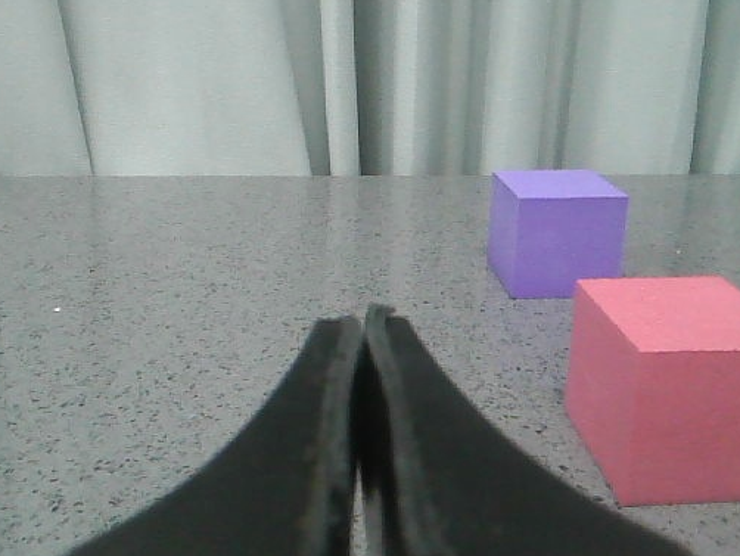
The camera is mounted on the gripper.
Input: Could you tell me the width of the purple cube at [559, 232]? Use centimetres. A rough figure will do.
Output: Probably around 8 centimeters.
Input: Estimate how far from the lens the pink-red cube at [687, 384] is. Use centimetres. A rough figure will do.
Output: The depth is 24 centimeters.
